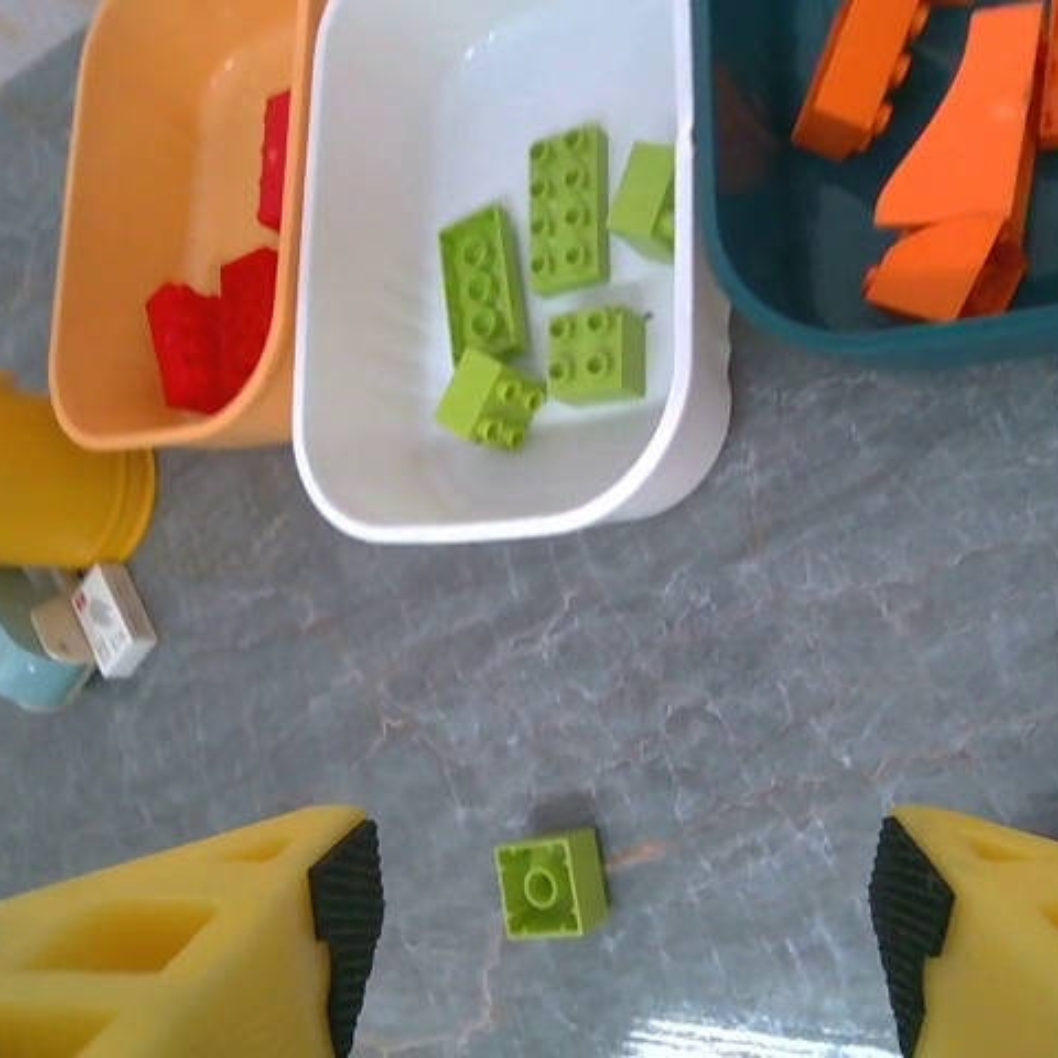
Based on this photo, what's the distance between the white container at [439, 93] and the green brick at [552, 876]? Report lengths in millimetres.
About 330mm apart.

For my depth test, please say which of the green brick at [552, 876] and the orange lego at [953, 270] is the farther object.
The farther one is the green brick.

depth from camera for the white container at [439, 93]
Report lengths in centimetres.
That's 38.1cm.

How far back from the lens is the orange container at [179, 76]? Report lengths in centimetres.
That's 45.0cm.

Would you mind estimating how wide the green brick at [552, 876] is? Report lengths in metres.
I'd put it at 0.037m.

